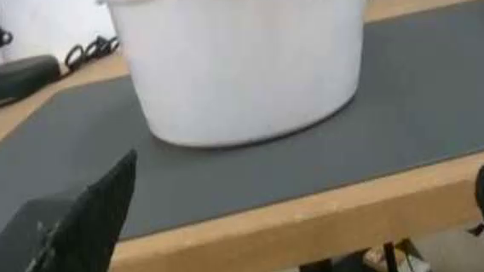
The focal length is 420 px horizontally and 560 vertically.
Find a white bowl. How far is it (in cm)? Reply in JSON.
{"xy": [243, 47], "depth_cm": 27.6}
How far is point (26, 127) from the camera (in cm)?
45.5
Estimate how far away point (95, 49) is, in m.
0.77
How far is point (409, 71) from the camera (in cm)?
38.9
